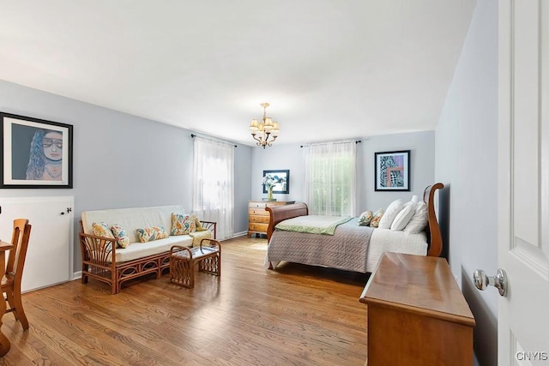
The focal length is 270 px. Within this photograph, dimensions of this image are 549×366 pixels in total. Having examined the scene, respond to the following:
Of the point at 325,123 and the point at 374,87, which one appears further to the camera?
the point at 325,123

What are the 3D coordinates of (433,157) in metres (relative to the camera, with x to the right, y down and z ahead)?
(3.09, -0.50, 5.15)

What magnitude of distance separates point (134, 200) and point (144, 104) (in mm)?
1557

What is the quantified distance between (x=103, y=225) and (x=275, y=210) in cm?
238

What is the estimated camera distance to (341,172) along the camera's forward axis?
19.6 ft

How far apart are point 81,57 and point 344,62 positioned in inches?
94.3

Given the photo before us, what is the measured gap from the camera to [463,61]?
6.91ft

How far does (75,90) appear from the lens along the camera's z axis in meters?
3.23

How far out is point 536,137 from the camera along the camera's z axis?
1.80 ft

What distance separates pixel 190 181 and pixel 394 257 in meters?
4.16

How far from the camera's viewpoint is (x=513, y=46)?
667mm

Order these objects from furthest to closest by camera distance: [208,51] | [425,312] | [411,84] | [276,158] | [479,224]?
[276,158]
[411,84]
[208,51]
[479,224]
[425,312]

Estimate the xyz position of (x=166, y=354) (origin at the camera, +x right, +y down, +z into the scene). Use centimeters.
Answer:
(-79, 126, 194)

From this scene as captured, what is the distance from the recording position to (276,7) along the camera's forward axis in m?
1.74

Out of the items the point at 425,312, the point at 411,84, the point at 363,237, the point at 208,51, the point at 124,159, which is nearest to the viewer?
the point at 425,312

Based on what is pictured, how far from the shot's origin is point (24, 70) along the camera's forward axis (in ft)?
8.87

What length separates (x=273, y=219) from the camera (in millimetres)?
4137

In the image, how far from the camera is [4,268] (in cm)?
204

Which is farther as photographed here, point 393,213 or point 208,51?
point 393,213

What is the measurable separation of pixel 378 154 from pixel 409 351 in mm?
4889

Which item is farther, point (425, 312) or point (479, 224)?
point (479, 224)

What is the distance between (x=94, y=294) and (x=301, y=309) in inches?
92.9

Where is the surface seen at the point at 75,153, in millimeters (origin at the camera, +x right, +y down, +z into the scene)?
(-2679, -403, 3562)
